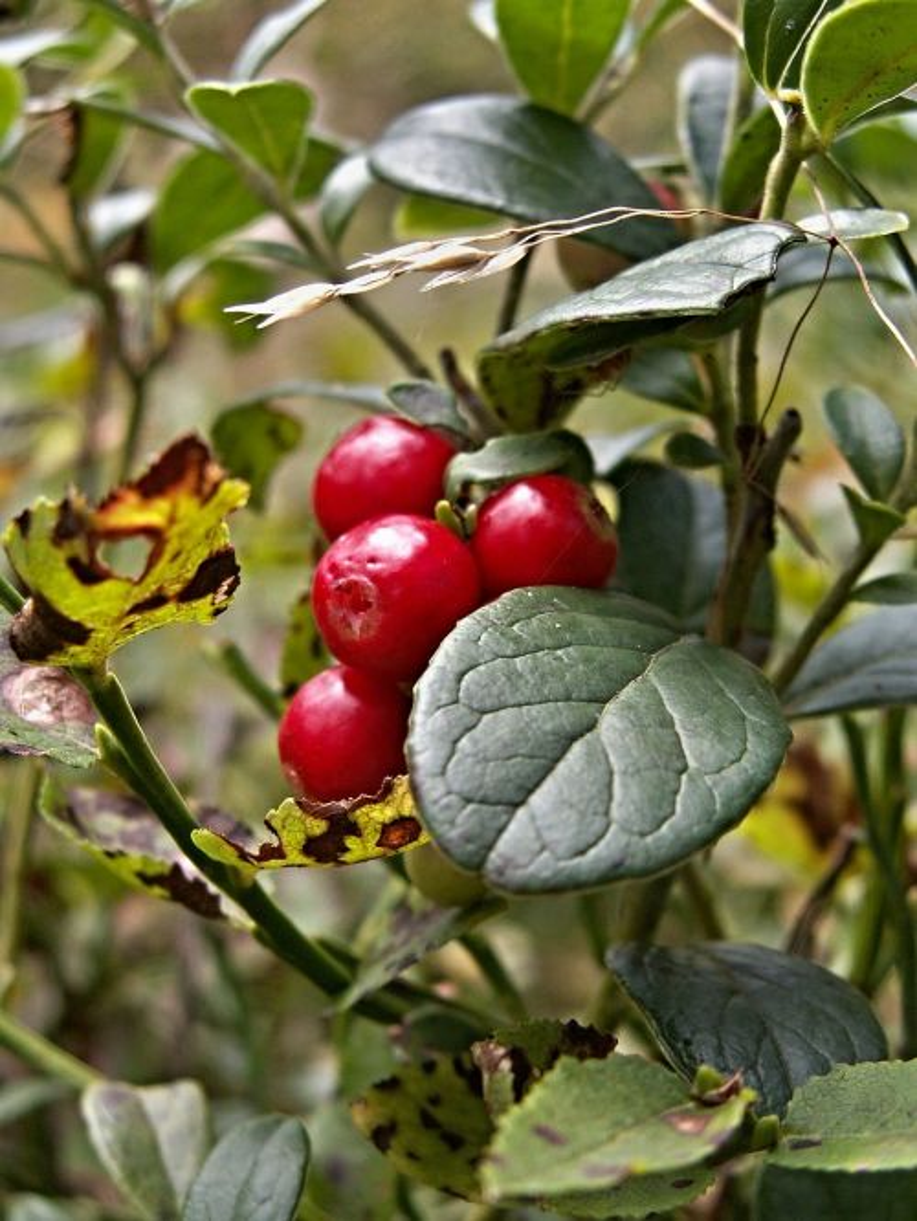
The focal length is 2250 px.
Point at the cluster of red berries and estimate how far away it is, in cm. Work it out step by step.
Pixel: (411, 589)
Edge pixels: (287, 772), (536, 475)
Size in pixels = √((536 - 287)² + (772 - 475)²) = 388 px
Physical size ≈ 1.9 cm
Depth = focal length × physical size / size in pixels = 2250 × 1.9 / 388 = 11.0 cm
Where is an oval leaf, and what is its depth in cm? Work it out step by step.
Pixel: (584, 739)
Edge pixels: (408, 747), (785, 732)
Size in pixels = √((785 - 408)² + (747 - 732)²) = 377 px
Physical size ≈ 1.6 cm
Depth = focal length × physical size / size in pixels = 2250 × 1.6 / 377 = 9.5 cm
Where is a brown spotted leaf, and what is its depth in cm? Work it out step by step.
Pixel: (325, 833)
Edge pixels: (204, 851), (417, 818)
Size in pixels = √((417 - 204)² + (851 - 818)²) = 216 px
Physical size ≈ 1.0 cm
Depth = focal length × physical size / size in pixels = 2250 × 1.0 / 216 = 10.4 cm
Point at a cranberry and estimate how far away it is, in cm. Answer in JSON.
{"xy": [393, 593], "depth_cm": 10.5}
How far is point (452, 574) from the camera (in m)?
0.107
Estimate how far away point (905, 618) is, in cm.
13.0
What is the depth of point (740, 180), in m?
0.124
